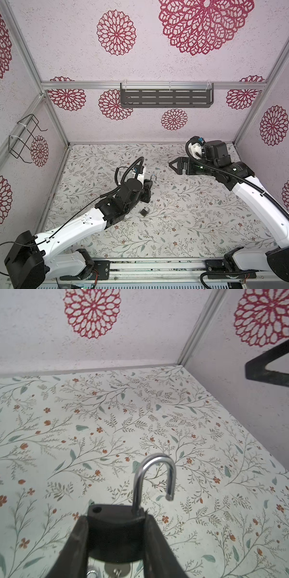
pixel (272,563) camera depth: 0.365 m
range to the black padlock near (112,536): 0.085 m
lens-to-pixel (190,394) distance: 0.646 m
